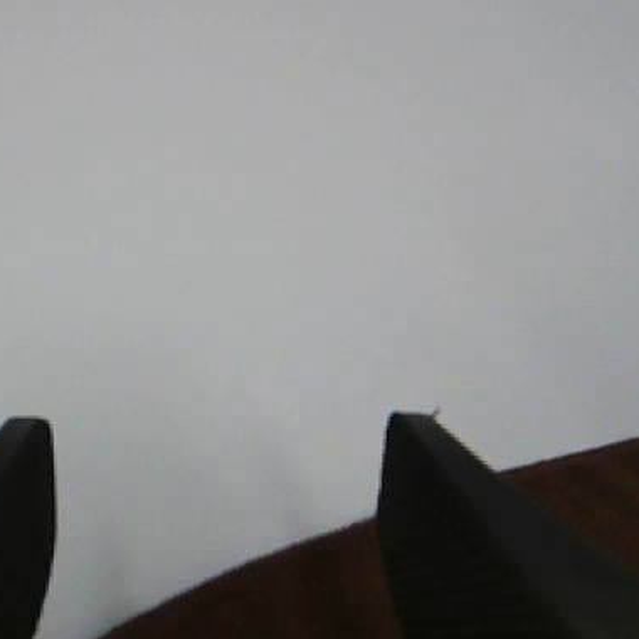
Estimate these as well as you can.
- TCP approach distance the brown towel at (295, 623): 0.075 meters.
- tool-frame up/down offset to the brown towel: 0.101 meters down.
- lateral gap from the jaws to the brown towel: 0.023 meters right.
